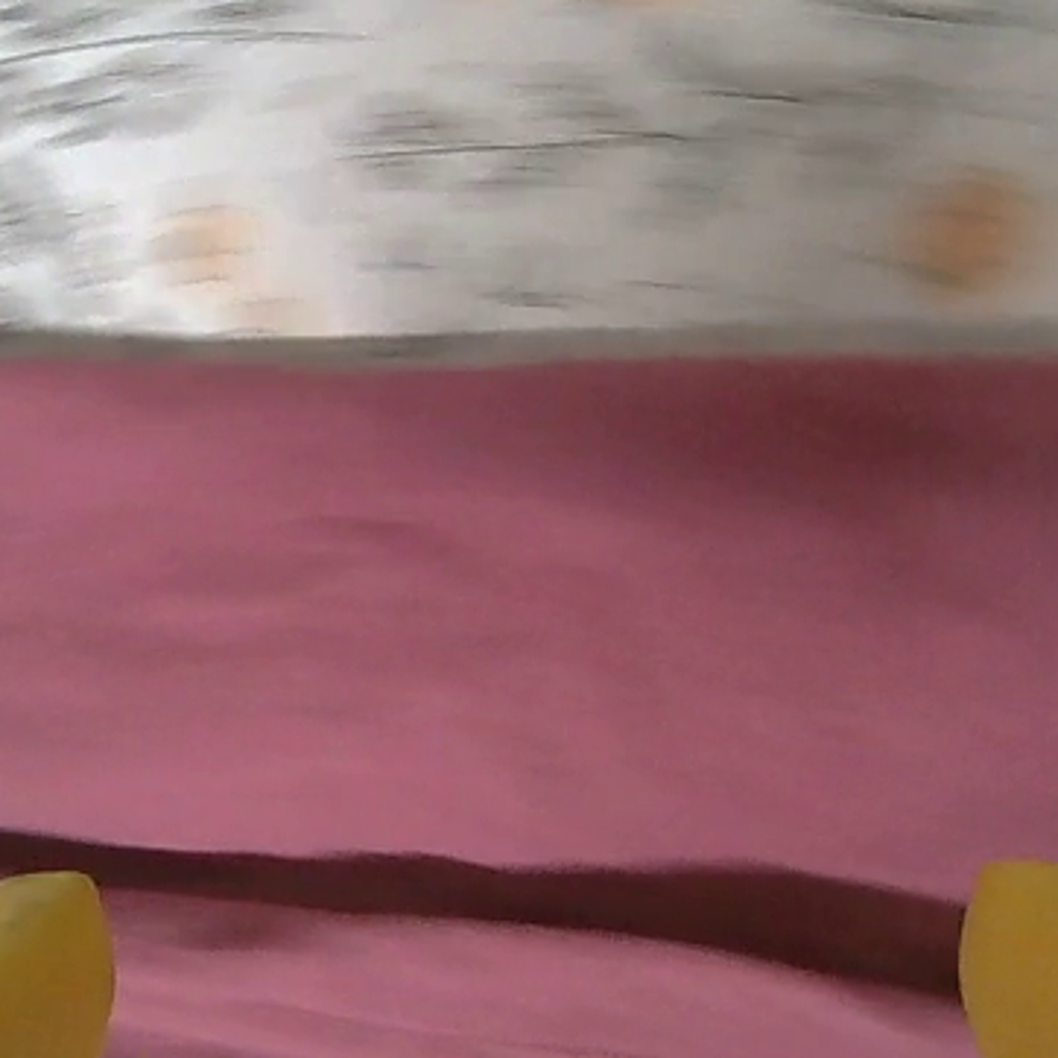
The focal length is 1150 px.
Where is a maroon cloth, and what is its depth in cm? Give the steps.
Location: (901, 626)
Endpoints: (508, 862), (528, 369)
Span in the image = √((528 - 508)² + (862 - 369)²) = 493 px
True span ≈ 8.3 cm
Depth = focal length × true span / span in the image = 1150 × 8.3 / 493 = 19.4 cm
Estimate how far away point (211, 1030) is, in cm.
20.2
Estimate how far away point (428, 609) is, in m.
0.20
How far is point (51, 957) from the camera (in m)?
0.08
